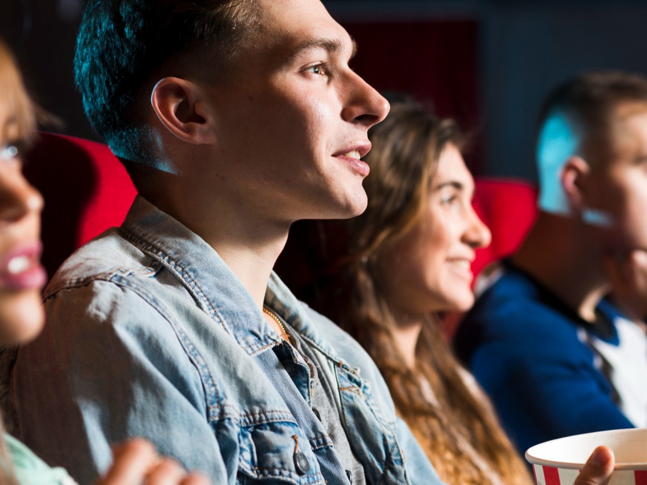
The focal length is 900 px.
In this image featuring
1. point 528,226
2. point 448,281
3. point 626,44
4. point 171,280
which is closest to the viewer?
point 171,280

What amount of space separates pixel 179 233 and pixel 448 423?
0.58m

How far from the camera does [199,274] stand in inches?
31.0

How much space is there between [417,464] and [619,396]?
0.66 metres

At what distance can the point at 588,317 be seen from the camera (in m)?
1.61

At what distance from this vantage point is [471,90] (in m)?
3.77

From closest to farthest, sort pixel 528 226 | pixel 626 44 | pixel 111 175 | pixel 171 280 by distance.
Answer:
pixel 171 280 → pixel 111 175 → pixel 528 226 → pixel 626 44

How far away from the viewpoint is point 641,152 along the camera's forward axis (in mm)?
1528

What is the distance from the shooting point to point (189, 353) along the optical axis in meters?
0.70

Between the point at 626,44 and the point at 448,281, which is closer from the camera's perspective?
the point at 448,281

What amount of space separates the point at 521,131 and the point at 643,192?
7.41 feet

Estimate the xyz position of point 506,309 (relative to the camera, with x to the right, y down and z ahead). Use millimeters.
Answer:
(302, 111, 1470)

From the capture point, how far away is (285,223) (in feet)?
2.82

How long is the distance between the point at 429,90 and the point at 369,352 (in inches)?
108

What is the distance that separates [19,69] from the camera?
0.53 meters

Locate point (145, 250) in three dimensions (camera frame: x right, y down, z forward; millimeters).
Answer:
(-156, 7, 793)

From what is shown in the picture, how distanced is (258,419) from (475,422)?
65 cm

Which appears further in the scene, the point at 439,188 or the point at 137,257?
the point at 439,188

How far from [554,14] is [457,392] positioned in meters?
2.78

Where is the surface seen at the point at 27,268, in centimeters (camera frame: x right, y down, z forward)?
(-16, 1, 48)

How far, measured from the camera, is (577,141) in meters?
1.61

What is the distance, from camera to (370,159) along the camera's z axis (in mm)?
1220

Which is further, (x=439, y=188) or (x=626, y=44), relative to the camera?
(x=626, y=44)
